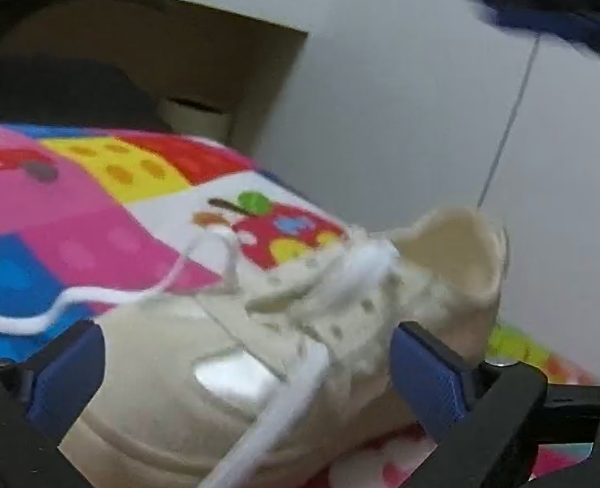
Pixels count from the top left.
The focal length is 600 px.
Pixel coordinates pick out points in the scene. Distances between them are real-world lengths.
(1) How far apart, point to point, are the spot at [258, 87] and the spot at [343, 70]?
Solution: ~50.7 cm
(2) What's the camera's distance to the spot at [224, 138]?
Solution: ~177.1 cm
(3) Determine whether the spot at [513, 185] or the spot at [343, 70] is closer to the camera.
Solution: the spot at [513, 185]
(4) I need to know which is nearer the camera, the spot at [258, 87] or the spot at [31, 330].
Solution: the spot at [31, 330]
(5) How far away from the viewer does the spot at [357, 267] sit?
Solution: ~24.6 cm
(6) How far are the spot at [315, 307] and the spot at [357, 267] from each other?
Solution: ~2.7 cm
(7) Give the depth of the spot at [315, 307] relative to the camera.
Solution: ~23.1 cm
